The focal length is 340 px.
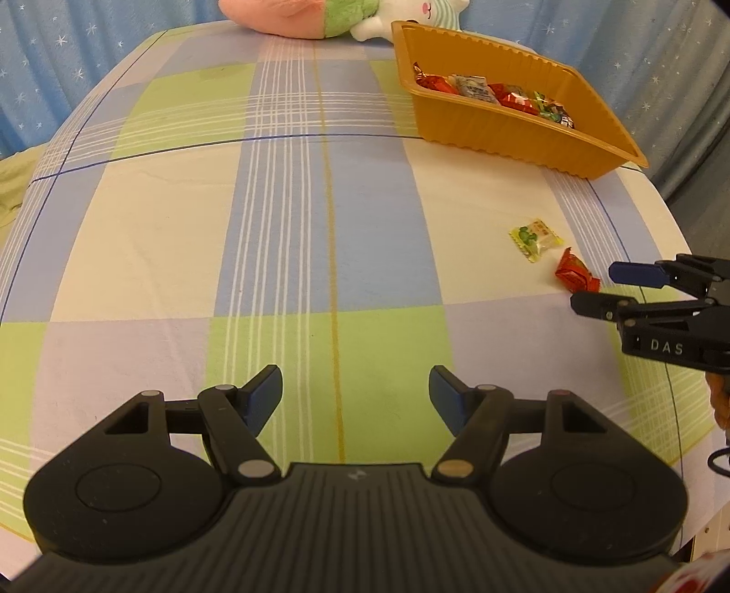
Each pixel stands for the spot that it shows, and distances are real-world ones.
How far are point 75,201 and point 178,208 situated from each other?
0.13 meters

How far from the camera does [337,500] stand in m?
0.05

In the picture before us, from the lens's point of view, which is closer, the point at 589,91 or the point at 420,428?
the point at 420,428

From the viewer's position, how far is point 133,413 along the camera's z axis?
3.01 inches

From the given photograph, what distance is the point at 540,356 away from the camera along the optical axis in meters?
0.21

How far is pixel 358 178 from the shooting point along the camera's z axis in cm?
26.9

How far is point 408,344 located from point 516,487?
0.16 m

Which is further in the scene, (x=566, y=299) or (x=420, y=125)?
(x=420, y=125)

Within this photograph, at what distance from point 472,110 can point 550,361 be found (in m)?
0.20

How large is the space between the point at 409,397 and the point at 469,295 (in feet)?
0.27

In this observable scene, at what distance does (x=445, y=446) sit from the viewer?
0.581 ft

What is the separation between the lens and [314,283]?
221 millimetres

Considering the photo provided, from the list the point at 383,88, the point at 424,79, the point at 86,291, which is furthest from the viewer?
the point at 383,88

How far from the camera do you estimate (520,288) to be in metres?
0.23

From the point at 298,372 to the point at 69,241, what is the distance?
0.775 ft

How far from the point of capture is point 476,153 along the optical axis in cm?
30.2

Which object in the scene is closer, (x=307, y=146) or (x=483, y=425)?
(x=483, y=425)

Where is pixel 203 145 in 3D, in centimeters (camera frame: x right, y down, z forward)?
(-14.4, -13.5, 27.7)

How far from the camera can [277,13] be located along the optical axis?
0.35 metres

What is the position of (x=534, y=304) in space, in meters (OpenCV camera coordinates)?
(0.132, 0.011, 0.228)

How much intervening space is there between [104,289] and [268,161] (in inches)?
6.71

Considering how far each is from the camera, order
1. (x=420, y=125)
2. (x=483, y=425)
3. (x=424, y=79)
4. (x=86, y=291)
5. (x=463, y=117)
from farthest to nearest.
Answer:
1. (x=424, y=79)
2. (x=420, y=125)
3. (x=463, y=117)
4. (x=86, y=291)
5. (x=483, y=425)

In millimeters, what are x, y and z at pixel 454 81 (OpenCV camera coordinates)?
(118, -251, 344)
